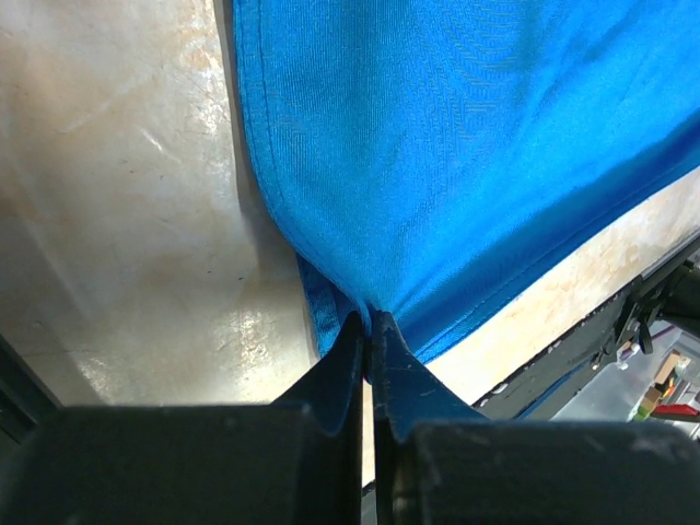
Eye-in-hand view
1. What's the depth to the cloth at [512, 141]? I need it in inches. Roughly is fine.
It's about 7 inches away.
2. Is point [652, 267] farther from the camera than point [401, 407]?
Yes.
3. How far is point [455, 334] from me, looking through this camera? I need it in inches. Roughly is fine.
8 inches.
4. Estimate how far from the lens point [693, 208] is. I need it in inches. Roughly is fine.
Approximately 17 inches.
5. What is the Euclidean distance between the cloth at [512, 141] and point [401, 407]? I need it in inches. Roughly is fine.
approx 5 inches
